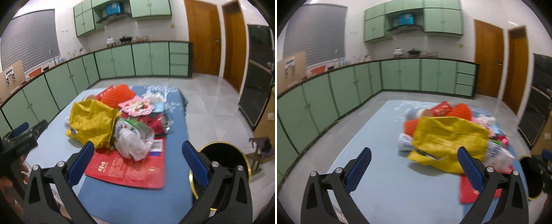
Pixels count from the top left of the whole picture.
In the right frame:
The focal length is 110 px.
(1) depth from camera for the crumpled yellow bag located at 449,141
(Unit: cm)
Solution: About 23.2 centimetres from the camera.
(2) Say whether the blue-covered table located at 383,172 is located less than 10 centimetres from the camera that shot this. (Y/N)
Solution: N
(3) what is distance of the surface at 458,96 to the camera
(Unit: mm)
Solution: Its depth is about 2056 millimetres.
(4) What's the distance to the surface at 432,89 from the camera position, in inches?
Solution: The depth is 84.3 inches.
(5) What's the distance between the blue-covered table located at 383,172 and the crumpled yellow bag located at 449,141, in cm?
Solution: approx 17.1 centimetres
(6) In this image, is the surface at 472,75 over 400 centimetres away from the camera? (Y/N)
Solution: N
